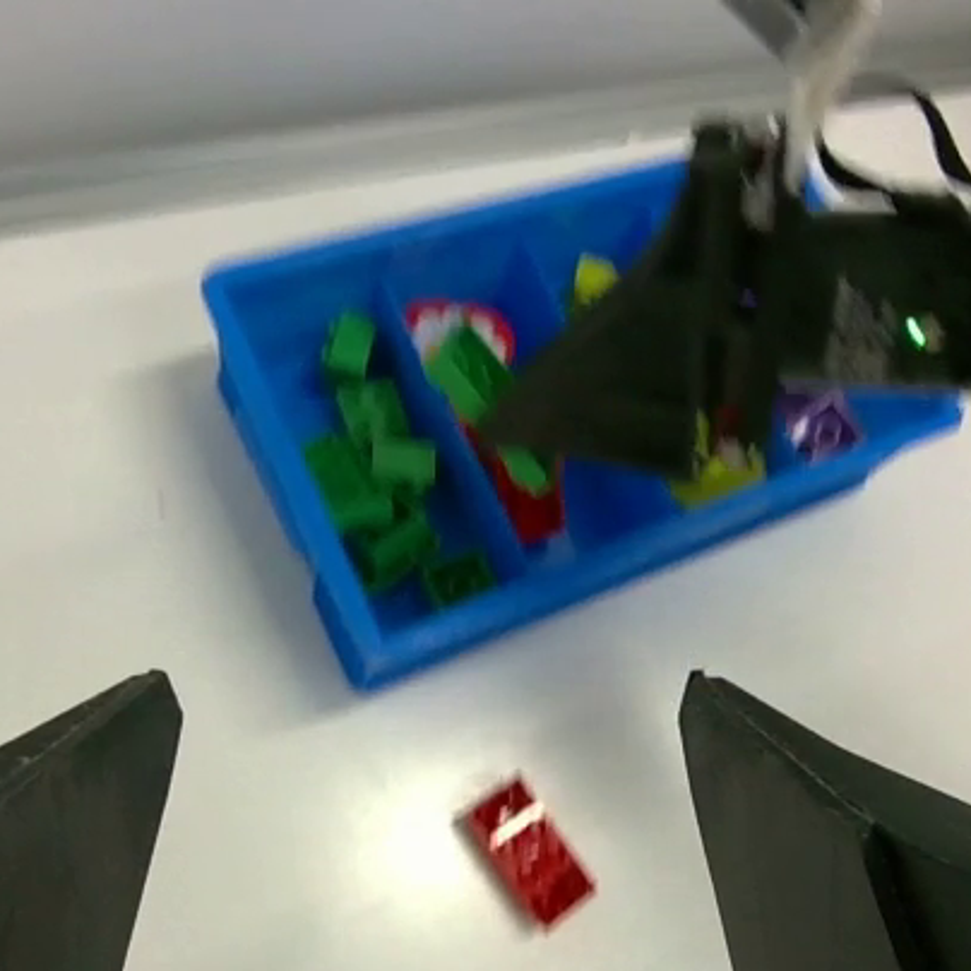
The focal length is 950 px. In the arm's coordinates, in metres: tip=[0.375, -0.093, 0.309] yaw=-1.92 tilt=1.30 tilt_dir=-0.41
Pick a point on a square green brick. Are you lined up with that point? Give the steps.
Square green brick: at (349, 347)
Where the gripper would land, going straight down: (319, 895)
Gap right in the picture ~ -0.001 m
Gap up in the picture ~ 0.260 m
Picture right, in the arm's axes = (cos(yaw), sin(yaw)) = (cos(-1.92), sin(-1.92)) = (-0.342, -0.940)
Picture up, in the arm's axes = (-sin(yaw), cos(yaw)) = (0.940, -0.342)
Move = gap right * picture right + gap up * picture up = -0.001 * (-0.342, -0.940) + 0.260 * (0.940, -0.342) = (0.245, -0.088) m
Goal = tip + move = (0.375, -0.093) + (0.245, -0.088) = (0.620, -0.181) m
Distance to move = sqrt(0.245**2 + (-0.088)**2) = 0.260 m
Lined up (within 0.02 m)? 0.260 >= 0.02, so no
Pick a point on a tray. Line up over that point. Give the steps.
Tray: at (503, 253)
Where the gripper would land, going straight down: (319, 895)
Gap right in the picture ~ 0.077 m
Gap up in the picture ~ 0.321 m
Picture right, in the arm's axes = (cos(yaw), sin(yaw)) = (cos(-1.92), sin(-1.92)) = (-0.342, -0.940)
Picture up, in the arm's axes = (-sin(yaw), cos(yaw)) = (0.940, -0.342)
Move = gap right * picture right + gap up * picture up = 0.077 * (-0.342, -0.940) + 0.321 * (0.940, -0.342) = (0.275, -0.182) m
Goal = tip + move = (0.375, -0.093) + (0.275, -0.182) = (0.650, -0.275) m
Distance to move = sqrt(0.275**2 + (-0.182)**2) = 0.330 m
Already lined up (within 0.02 m)? 0.330 >= 0.02, so no
